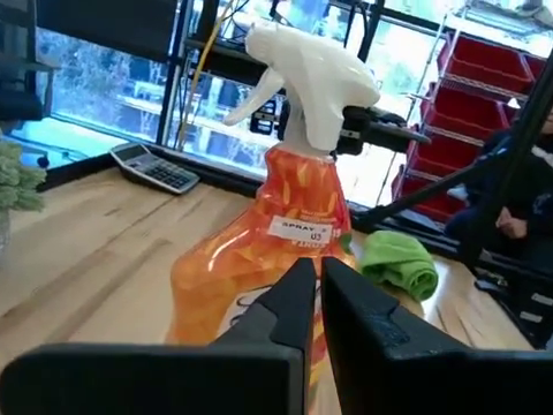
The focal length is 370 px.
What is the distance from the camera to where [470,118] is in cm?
236.6

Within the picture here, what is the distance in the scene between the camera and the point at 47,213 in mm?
489

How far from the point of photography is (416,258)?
0.533 meters

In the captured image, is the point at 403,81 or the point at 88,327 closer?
the point at 88,327

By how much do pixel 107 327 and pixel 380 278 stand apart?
1.263 feet

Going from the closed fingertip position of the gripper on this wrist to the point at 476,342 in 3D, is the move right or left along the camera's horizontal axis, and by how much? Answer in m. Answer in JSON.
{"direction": "right", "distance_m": 0.252}

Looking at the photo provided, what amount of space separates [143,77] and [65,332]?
3.274 metres

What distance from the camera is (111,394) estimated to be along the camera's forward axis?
0.036 m

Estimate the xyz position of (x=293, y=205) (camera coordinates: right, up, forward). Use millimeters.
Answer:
(10, 1, 211)

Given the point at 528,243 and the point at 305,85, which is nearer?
the point at 305,85

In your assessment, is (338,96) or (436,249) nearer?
(338,96)

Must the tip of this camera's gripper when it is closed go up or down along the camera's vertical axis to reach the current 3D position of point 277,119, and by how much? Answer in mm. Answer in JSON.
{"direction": "up", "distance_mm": 169}

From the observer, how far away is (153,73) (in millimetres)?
3202

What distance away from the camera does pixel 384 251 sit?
554mm

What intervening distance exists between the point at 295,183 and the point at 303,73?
5.8 centimetres

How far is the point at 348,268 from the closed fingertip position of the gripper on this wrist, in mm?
15

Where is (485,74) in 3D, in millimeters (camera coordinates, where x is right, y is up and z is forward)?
(1257, 799, 2206)

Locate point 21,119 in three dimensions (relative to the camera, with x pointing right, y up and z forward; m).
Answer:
(-1.499, 0.518, 2.212)

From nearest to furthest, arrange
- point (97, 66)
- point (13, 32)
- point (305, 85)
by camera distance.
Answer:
point (305, 85) → point (13, 32) → point (97, 66)

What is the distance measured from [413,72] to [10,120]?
2.521m

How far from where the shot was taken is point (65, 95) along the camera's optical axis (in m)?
3.191

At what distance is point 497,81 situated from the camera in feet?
7.227

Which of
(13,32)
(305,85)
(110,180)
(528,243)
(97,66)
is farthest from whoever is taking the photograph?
(97,66)

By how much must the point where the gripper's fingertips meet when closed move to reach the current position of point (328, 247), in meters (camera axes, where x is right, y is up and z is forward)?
(0.019, -0.004, 0.115)

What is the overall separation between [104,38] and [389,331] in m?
3.134

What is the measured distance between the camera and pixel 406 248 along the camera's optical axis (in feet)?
1.805

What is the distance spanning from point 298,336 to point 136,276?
15.52 inches
